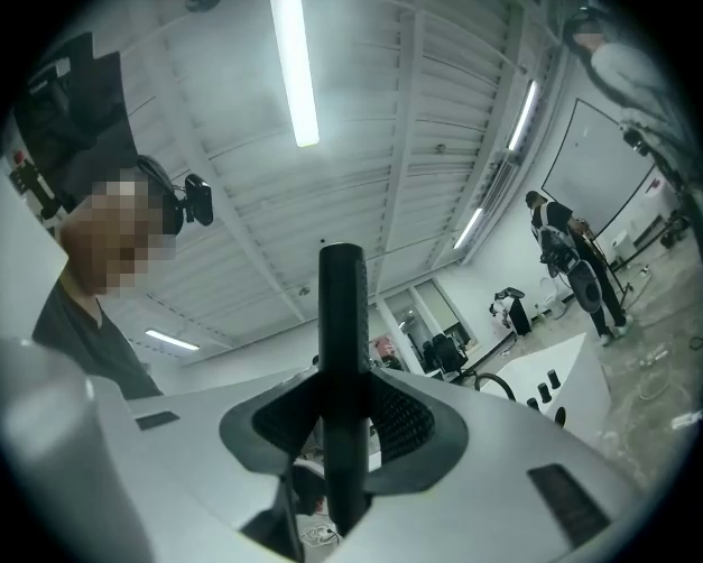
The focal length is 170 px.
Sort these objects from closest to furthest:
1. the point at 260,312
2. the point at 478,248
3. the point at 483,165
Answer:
1. the point at 483,165
2. the point at 260,312
3. the point at 478,248

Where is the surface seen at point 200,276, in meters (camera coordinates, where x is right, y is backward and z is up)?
(-1.948, -1.747, 0.077)

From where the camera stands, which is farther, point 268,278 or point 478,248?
point 478,248

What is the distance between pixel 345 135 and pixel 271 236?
132.7 centimetres

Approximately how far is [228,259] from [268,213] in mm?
793

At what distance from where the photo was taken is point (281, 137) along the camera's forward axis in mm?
1096

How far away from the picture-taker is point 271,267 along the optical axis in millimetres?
2223

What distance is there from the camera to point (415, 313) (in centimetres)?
403.9

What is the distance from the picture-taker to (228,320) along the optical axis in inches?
107.21

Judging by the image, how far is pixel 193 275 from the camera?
5.516ft

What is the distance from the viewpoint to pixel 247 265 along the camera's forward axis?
2.00m

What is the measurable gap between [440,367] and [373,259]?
272.4 centimetres

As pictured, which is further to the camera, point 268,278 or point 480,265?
point 480,265

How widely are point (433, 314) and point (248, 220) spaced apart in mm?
4168

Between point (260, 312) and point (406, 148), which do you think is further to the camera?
point (260, 312)

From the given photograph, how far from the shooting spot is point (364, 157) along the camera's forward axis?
5.030 ft

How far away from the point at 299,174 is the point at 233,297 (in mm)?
2083

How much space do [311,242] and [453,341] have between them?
3422 mm

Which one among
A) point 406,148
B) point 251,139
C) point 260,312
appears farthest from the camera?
point 260,312

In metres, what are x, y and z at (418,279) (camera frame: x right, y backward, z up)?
(1.784, -4.316, 0.049)

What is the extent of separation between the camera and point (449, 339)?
3261mm

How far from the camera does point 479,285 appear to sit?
4.09 metres

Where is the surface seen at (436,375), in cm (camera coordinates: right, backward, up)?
(156.0, -265.9, -170.1)
